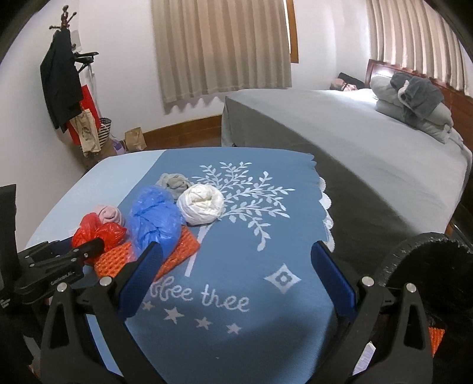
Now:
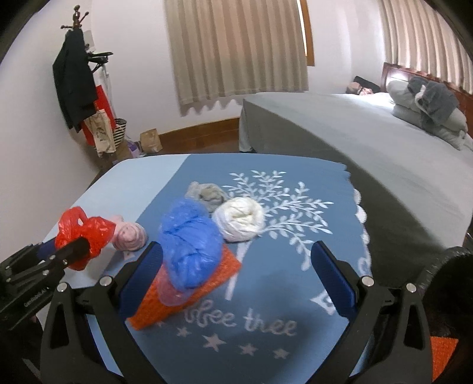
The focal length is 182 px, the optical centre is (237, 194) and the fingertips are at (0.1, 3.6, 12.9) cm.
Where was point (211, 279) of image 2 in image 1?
[172, 257]
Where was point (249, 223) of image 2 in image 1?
[208, 207]
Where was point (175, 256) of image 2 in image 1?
[139, 234]
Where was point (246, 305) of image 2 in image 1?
[204, 281]
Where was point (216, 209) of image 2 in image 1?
[180, 195]
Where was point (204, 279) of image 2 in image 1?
[165, 256]
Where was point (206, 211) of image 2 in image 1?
[171, 198]
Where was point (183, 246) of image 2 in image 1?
[145, 225]
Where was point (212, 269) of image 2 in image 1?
[172, 247]
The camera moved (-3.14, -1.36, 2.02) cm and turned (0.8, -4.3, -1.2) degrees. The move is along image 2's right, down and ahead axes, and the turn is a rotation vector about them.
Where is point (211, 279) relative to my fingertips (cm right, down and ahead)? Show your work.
In image 1: (172, 257)
Lens distortion: too large to triangulate
Depth by eye ≈ 15.4 cm
Right of the camera ≈ -2.4 cm
Down from the camera ≈ 7.9 cm
From the fingertips = (right, down, depth) − fingertips = (-2.4, 7.9, 15.4) − (0.1, 3.6, 12.9) = (-2.5, 4.3, 2.5) cm
Between the fingers? no
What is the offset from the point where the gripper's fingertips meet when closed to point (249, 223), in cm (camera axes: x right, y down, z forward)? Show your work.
In image 1: (208, 207)
Lens distortion: small
With the camera's turn undone = (208, 207) rotated by (-0.8, 4.3, 1.2) degrees = (222, 209)
Disparity in x = 222 − 249 = -27 px
Pixels from centre = 222 − 237 = -15 px
Depth = (focal length × move right − pixels from centre × move ahead) ÷ disparity = (182 × (-3.14) − (-15) × 2.02) ÷ (-27) = (-571.48 − (-30.3)) ÷ (-27) = -541.18 ÷ (-27) = 20.0 cm
Right of the camera = (x − centre x) × depth ÷ focal length = (249 − 237) × 20.0 ÷ 182 = 1.3 cm
Down from the camera = (y − centre y) × depth ÷ focal length = (223 − 194) × 20.0 ÷ 182 = 3.2 cm
From the fingertips = (right, down, depth) − fingertips = (1.3, 3.2, 20.0) − (0.1, 3.6, 12.9) = (1.2, -0.4, 7.1) cm
Between the fingers? no
